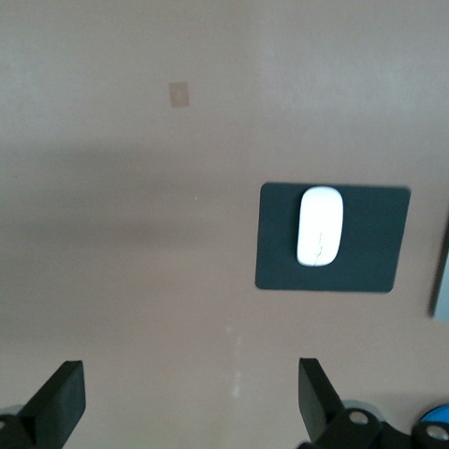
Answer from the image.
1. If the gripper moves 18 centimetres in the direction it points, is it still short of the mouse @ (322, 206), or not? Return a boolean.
True
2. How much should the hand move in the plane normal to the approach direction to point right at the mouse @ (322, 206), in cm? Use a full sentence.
The alignment correction needed for the mouse @ (322, 206) in the gripper frame is 15.7 centimetres to the right and 6.3 centimetres up.
